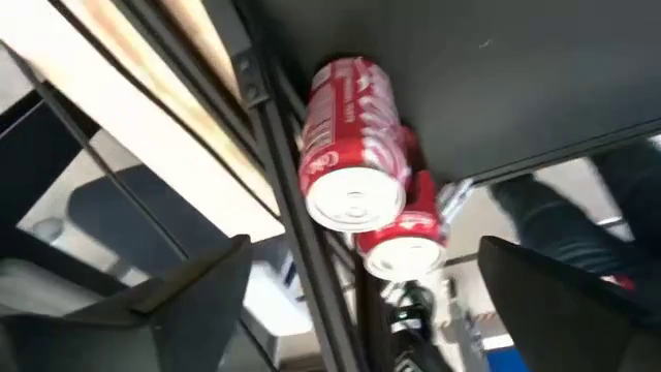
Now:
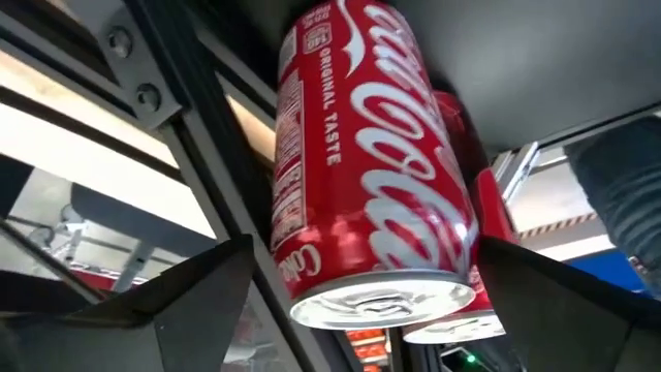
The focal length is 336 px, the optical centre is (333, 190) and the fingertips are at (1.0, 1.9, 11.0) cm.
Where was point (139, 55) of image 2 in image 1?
[253, 70]
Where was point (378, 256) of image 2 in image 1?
[364, 159]
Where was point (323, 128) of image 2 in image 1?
[345, 109]
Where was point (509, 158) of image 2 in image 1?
[451, 189]
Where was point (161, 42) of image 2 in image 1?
[264, 66]
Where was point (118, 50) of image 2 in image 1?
[242, 65]
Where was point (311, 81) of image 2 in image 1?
[338, 89]
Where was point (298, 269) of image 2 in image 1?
[324, 163]
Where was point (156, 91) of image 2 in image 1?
[256, 88]
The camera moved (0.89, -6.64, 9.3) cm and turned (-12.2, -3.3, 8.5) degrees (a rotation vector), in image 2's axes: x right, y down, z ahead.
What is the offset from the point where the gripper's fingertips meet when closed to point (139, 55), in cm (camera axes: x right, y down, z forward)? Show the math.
Same point in image 1: (253, 70)
Lens distortion: small
Without the rotation = (253, 70) rotated by (12.2, 3.3, -8.5) degrees = (242, -2)
Disparity in x = 242 − 139 = 103 px
Pixels from centre = 242 − 333 = -91 px
Depth = (focal length × move right − pixels from centre × move ahead) / disparity = (336 × 0.89 − (-91) × 9.3) / 103 = (299.04 − (-846.3)) / 103 = 1145.34 / 103 = 11.1 cm
Right of the camera = (x − centre x) × depth / focal length = (139 − 333) × 11.1 / 336 = -6.4 cm
Down from the camera = (y − centre y) × depth / focal length = (55 − 190) × 11.1 / 336 = -4.5 cm
Offset = (right, down, depth) − fingertips = (-6.4, -4.5, 11.1) − (1.0, 1.9, 11.0) = (-7.4, -6.4, 0.1) cm
Between the fingers? no
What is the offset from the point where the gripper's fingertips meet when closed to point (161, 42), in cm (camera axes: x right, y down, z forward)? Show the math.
Same point in image 1: (264, 66)
Lens distortion: small
Without the rotation = (264, 66) rotated by (12.2, 3.3, -8.5) degrees = (253, -9)
Disparity in x = 253 − 161 = 92 px
Pixels from centre = 253 − 333 = -80 px
Depth = (focal length × move right − pixels from centre × move ahead) / disparity = (336 × 0.89 − (-80) × 9.3) / 92 = (299.04 − (-744)) / 92 = 1043.04 / 92 = 11.3 cm
Right of the camera = (x − centre x) × depth / focal length = (161 − 333) × 11.3 / 336 = -5.8 cm
Down from the camera = (y − centre y) × depth / focal length = (42 − 190) × 11.3 / 336 = -5.0 cm
Offset = (right, down, depth) − fingertips = (-5.8, -5.0, 11.3) − (1.0, 1.9, 11.0) = (-6.8, -6.9, 0.3) cm
Between the fingers? no
